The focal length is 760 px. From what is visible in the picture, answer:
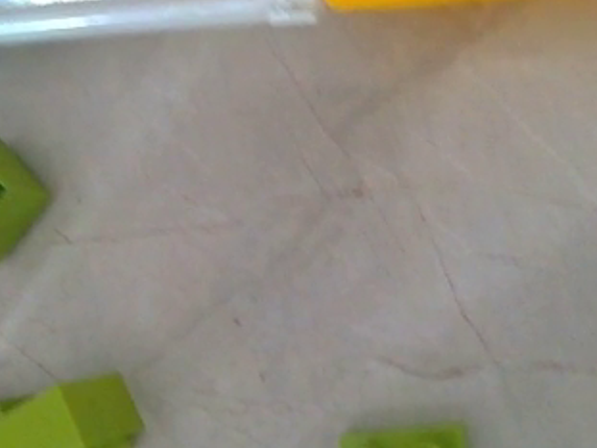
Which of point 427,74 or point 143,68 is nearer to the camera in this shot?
point 427,74

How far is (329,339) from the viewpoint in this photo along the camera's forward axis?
208mm

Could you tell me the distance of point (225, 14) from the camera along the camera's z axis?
0.192m

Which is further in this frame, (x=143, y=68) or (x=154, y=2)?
(x=143, y=68)

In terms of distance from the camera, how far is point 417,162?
0.205 m

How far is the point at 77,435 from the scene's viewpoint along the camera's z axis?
19.6cm

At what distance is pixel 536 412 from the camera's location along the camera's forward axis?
0.190 metres

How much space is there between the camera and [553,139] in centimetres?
19.4

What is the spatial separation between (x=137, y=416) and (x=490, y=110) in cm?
13.3

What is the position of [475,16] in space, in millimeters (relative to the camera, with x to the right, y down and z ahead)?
(46, -55, 203)

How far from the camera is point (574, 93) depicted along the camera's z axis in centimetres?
19.3

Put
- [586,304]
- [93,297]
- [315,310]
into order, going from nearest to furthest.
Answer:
[586,304]
[315,310]
[93,297]

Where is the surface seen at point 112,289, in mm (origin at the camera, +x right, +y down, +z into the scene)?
(-58, 20, 232)

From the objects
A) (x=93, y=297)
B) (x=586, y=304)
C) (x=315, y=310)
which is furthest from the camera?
(x=93, y=297)

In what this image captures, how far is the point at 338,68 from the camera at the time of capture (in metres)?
0.214

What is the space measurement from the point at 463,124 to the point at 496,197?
0.021 m

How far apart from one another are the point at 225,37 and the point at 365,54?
44mm

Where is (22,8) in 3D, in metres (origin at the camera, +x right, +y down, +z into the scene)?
(-0.077, -0.060, 0.206)

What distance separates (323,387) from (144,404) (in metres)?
0.057

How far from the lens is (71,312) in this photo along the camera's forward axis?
236 mm

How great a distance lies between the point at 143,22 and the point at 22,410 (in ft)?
0.363

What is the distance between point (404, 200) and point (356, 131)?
2.4 centimetres
